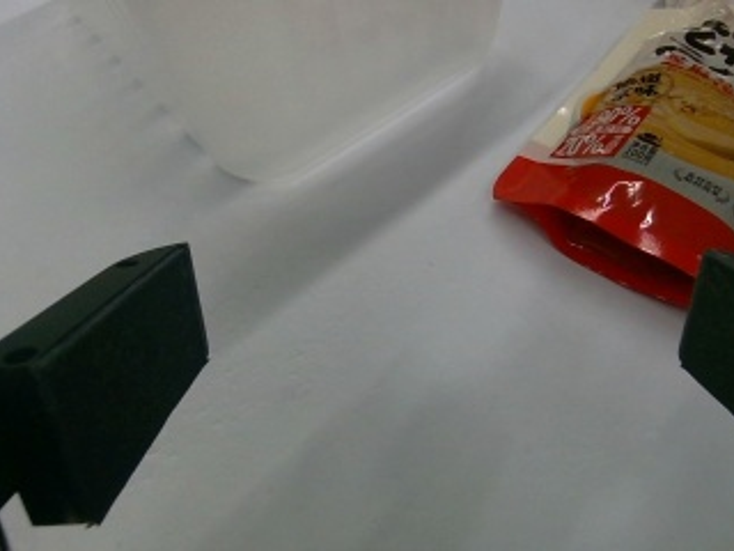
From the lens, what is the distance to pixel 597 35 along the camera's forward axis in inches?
8.53

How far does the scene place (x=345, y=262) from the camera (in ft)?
0.545

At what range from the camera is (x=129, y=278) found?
77 millimetres

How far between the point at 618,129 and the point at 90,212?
0.189 meters

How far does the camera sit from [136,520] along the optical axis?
0.132 metres

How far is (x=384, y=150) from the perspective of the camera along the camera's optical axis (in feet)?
0.627

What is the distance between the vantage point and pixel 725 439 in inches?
4.82

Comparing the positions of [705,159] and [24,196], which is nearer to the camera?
[705,159]

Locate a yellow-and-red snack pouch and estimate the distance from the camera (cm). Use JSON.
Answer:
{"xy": [703, 138], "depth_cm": 15.2}

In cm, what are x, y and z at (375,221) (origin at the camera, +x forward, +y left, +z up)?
(17.3, -0.3, 1.9)

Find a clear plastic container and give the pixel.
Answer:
(299,79)

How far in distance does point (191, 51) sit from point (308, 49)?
34mm

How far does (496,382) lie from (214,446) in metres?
0.080

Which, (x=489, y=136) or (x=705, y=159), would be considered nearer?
(x=705, y=159)

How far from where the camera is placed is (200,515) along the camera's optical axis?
13.0 centimetres

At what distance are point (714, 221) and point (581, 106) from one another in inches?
2.74

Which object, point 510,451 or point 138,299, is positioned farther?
point 510,451

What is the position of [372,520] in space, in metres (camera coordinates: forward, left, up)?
(0.124, -0.002, -0.061)

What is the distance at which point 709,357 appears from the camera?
8.0 centimetres
